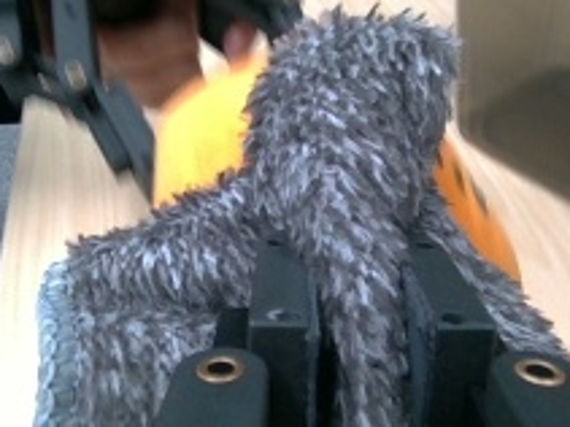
1. Which sits in front relative to the camera, the grey furry cloth located at (x=349, y=152) or pixel (x=9, y=255)?
[a] the grey furry cloth located at (x=349, y=152)
[b] pixel (x=9, y=255)
[a]
2. depth from camera for the orange plush ball located at (x=206, y=133)
[a] 14.3 cm
[b] 7.3 cm
[c] 3.8 cm
[a]
3. Please tell me the depth of pixel (x=25, y=266) as seen from the camera.
[a] 29.7 cm
[b] 58.7 cm
[c] 116.1 cm
[d] 15.0 cm
[a]
